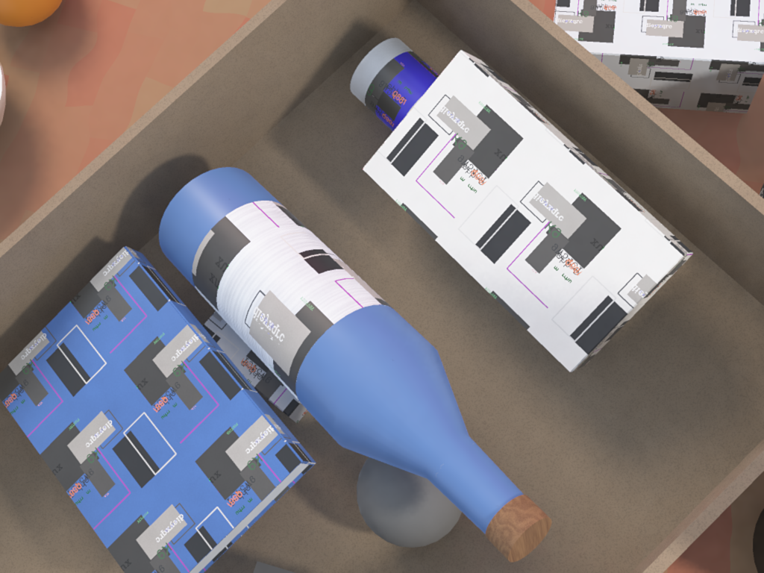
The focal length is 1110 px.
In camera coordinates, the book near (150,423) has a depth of 67 centimeters.
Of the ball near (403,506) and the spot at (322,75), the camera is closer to the ball near (403,506).
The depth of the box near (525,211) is 67 centimeters.
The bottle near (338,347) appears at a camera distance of 60 centimeters.
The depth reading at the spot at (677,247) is 64 centimeters.
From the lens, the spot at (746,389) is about 71 centimeters away.
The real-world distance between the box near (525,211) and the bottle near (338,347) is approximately 15 centimeters.
